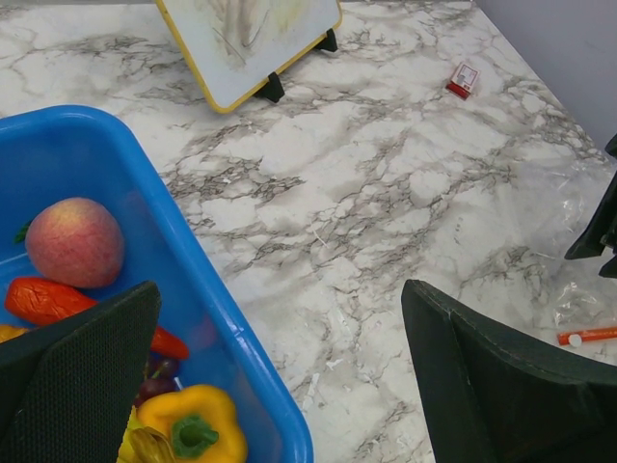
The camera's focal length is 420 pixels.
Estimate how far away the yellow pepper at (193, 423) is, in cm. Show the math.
Physical size ≈ 6.0 cm
Opposite edges: (142, 423), (237, 423)
Size in pixels = 237 − 142 = 95 px
Depth = focal length × physical size ÷ size in pixels = 420 × 6.0 ÷ 95 = 26.5 cm
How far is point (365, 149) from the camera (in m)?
0.546
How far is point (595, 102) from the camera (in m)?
0.731
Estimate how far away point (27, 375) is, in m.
0.076
